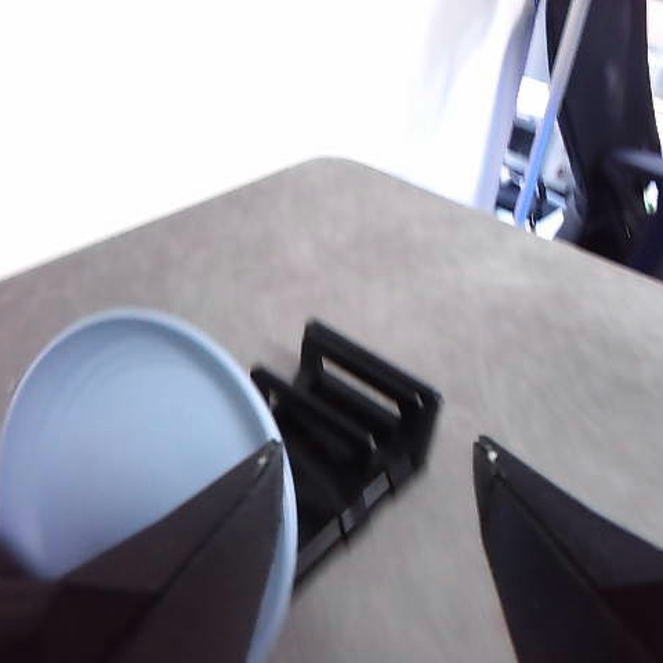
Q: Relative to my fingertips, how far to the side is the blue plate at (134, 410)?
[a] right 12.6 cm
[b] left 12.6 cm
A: [b]
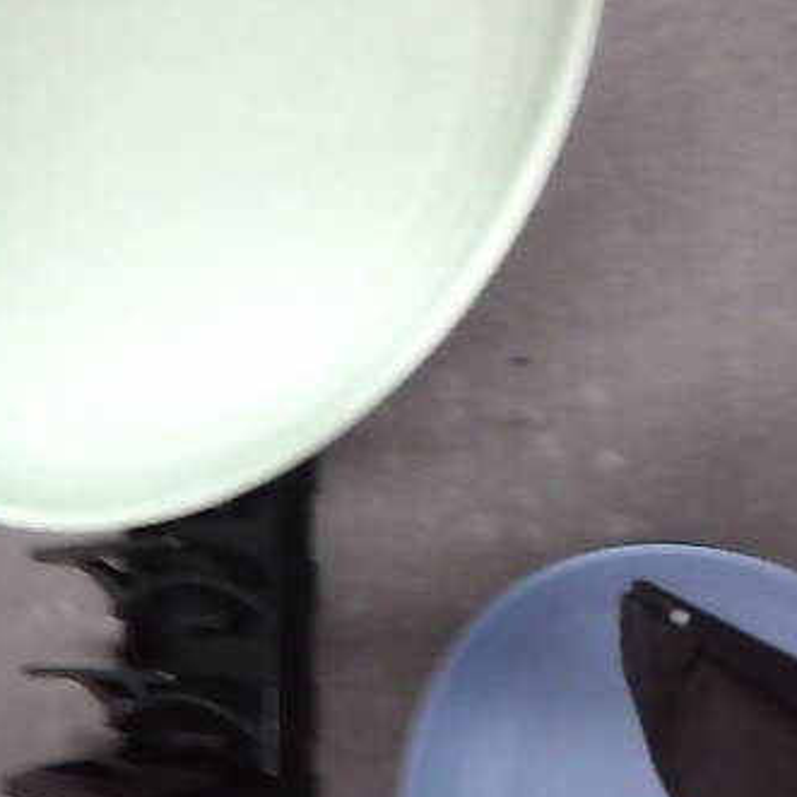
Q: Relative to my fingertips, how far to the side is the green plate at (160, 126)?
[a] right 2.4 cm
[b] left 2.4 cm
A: [b]
